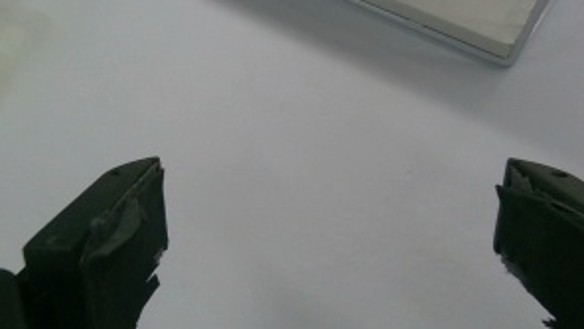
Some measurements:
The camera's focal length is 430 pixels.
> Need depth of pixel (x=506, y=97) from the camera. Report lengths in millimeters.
About 232 mm
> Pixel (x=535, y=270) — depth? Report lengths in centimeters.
About 8.4 cm
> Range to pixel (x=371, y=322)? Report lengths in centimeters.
About 18.1 cm
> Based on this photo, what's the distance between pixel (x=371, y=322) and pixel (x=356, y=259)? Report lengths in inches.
About 1.1 in
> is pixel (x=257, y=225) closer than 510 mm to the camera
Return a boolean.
True
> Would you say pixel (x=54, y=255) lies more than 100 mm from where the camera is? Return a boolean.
False
